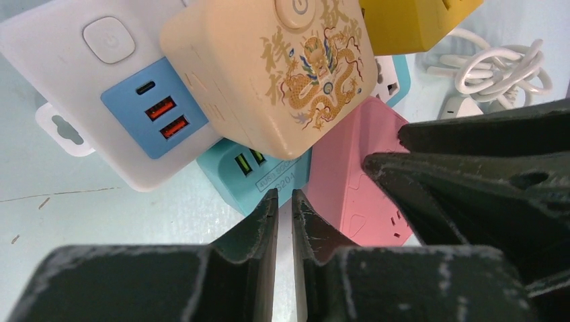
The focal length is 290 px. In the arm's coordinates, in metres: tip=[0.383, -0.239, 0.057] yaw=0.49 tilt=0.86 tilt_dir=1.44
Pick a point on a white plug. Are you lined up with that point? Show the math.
White plug: at (460, 107)
Spot straight below the gripper: (243, 178)
Offset right in the picture ≈ 0.238 m
Offset up in the picture ≈ 0.042 m
Picture right, in the arm's axes = (cos(yaw), sin(yaw)) = (cos(0.49), sin(0.49)) = (0.882, 0.471)
Picture up, in the arm's axes = (-sin(yaw), cos(yaw)) = (-0.471, 0.882)
Move = offset right × picture right + offset up × picture up = 0.238 × (0.882, 0.471) + 0.042 × (-0.471, 0.882) = (0.190, 0.149) m
Goal = tip + move = (0.383, -0.239) + (0.190, 0.149) = (0.573, -0.090) m
Distance to move = √(0.190² + 0.149²) = 0.241 m
Lined up (within 0.02 m)? 0.241 ≥ 0.02, so no
